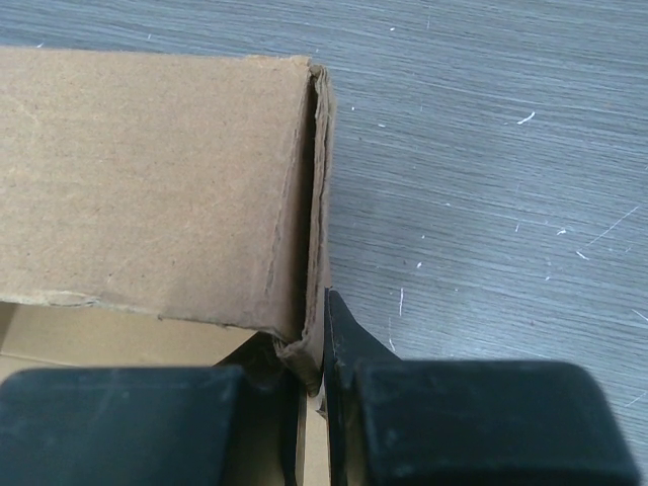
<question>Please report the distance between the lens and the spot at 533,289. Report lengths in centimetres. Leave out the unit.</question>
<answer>23.5</answer>
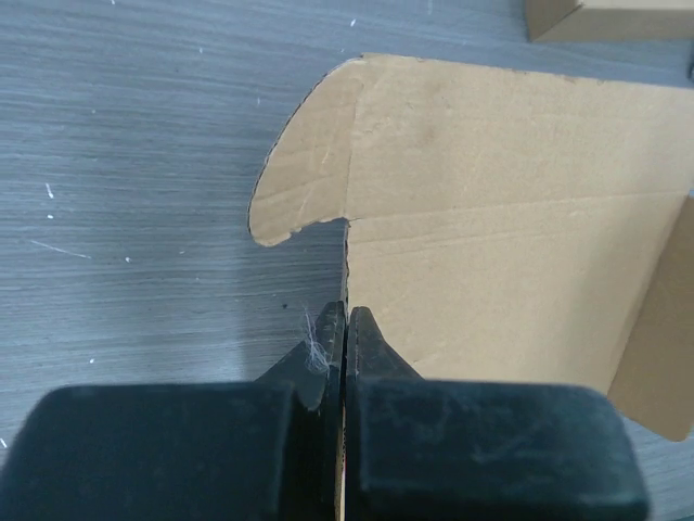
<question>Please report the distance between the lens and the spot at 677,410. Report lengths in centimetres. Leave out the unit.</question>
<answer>26.6</answer>
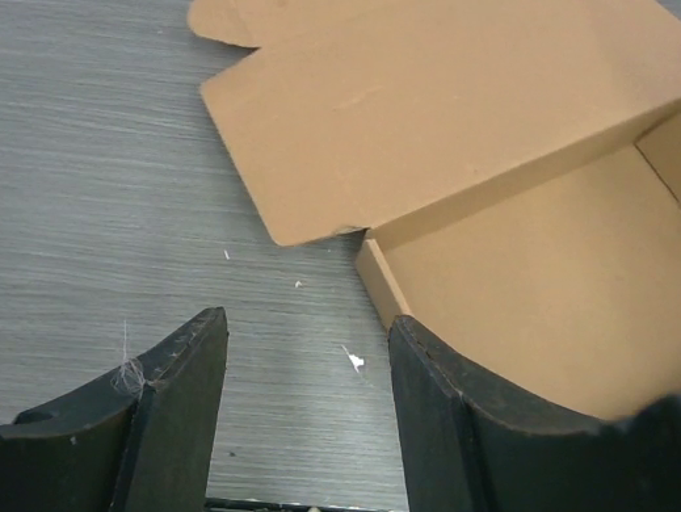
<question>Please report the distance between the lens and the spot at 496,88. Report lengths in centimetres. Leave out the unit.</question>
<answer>36.9</answer>
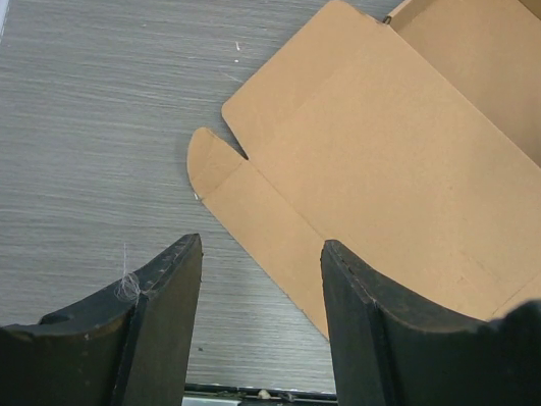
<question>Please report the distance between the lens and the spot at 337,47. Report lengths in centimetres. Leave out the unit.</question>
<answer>37.4</answer>
